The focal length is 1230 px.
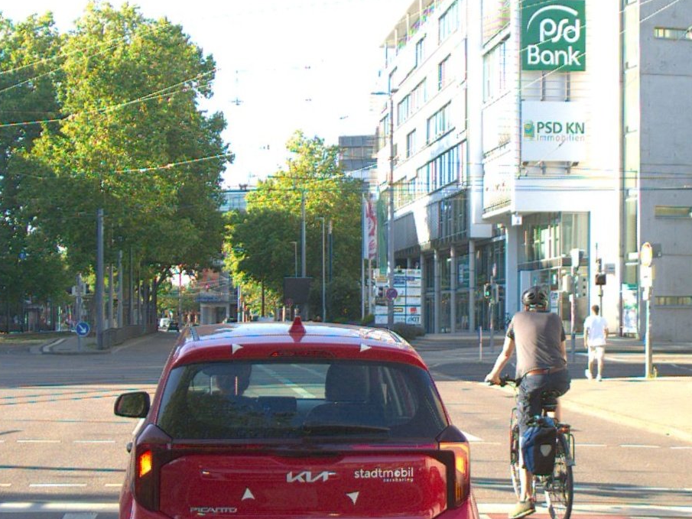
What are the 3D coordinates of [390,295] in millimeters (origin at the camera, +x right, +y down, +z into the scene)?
(2162, 1659, 60272)

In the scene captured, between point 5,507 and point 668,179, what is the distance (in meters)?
56.8

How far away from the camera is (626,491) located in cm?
1146

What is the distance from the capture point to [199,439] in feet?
16.6

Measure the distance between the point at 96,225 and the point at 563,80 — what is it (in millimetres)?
26151

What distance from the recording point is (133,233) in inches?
2513

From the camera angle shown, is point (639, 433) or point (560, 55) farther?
point (560, 55)

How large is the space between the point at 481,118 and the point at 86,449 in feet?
210

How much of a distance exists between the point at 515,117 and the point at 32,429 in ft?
175

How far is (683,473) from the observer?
12820mm

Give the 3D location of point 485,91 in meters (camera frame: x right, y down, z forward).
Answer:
(8.47, -9.77, 76.05)

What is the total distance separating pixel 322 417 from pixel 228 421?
396 millimetres

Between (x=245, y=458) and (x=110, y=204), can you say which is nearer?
(x=245, y=458)

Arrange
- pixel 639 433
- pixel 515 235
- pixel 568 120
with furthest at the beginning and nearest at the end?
pixel 515 235 > pixel 568 120 > pixel 639 433

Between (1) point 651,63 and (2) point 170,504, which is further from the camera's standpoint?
(1) point 651,63

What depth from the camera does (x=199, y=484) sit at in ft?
16.4

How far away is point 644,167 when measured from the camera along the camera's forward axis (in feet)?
206

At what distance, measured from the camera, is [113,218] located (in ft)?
206

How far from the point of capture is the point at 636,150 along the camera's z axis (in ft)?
206

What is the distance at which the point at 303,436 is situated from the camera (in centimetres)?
514

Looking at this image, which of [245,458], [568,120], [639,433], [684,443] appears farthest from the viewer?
[568,120]

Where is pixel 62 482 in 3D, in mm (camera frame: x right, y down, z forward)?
(-2645, 1981, 11389)

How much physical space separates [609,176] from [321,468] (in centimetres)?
6462
